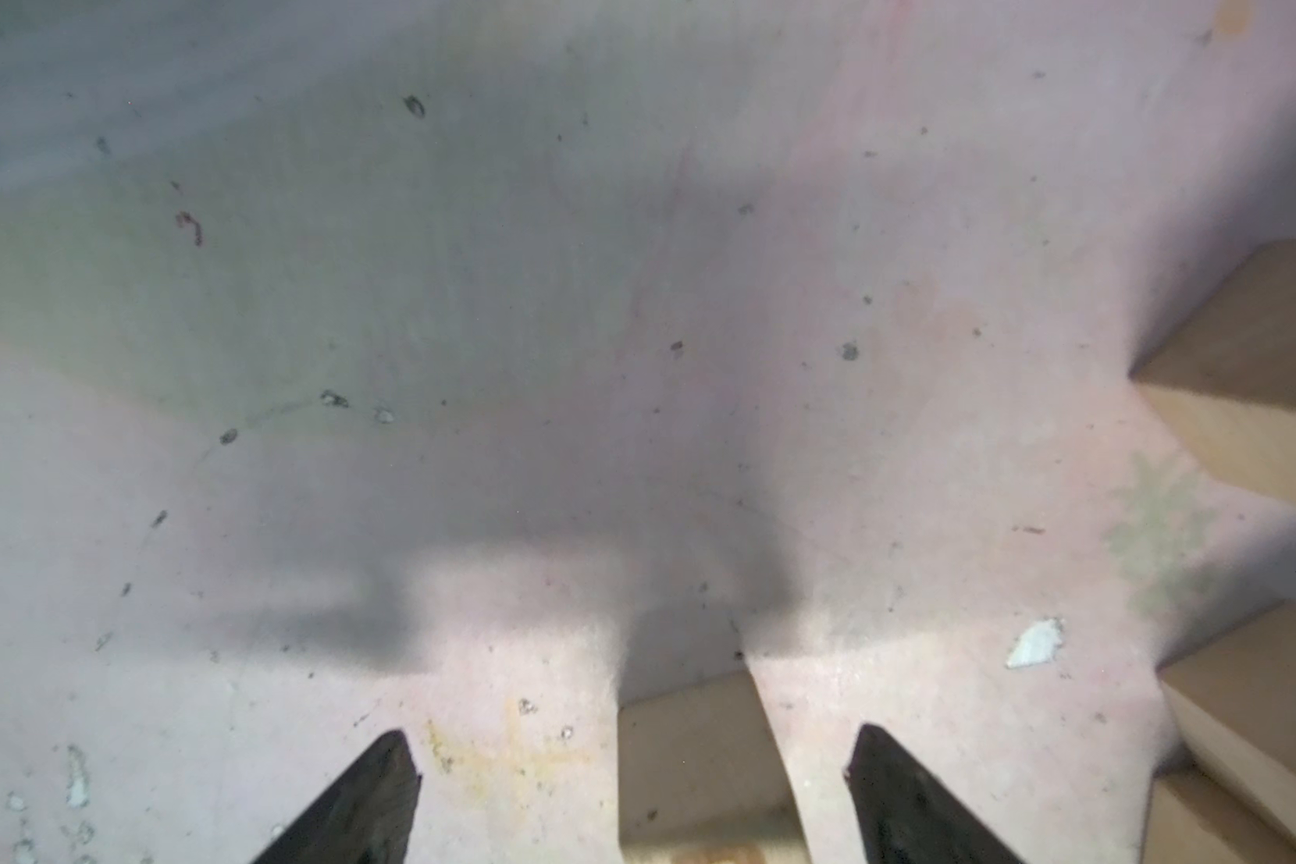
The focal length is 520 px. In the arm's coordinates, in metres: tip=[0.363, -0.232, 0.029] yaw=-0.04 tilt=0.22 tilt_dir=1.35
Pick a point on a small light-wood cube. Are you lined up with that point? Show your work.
Small light-wood cube: at (706, 808)
Where the gripper would land: (630, 720)
Offset right in the picture: about 0.012 m
Offset up in the picture: about -0.001 m
Picture right, in the arm's axes = (cos(yaw), sin(yaw)) = (cos(-0.04), sin(-0.04)) = (0.999, -0.040)
Picture up, in the arm's axes = (-sin(yaw), cos(yaw)) = (0.040, 0.999)
Move = offset right * picture right + offset up * picture up = 0.012 * (0.999, -0.040) + (-0.001) * (0.040, 0.999) = (0.012, -0.001) m
Target = tip + move = (0.363, -0.232) + (0.012, -0.001) = (0.375, -0.233) m
Length of the move = sqrt(0.012^2 + (-0.001)^2) = 0.012 m
Lined up (within 0.02 m)? 0.012 < 0.02, so yes
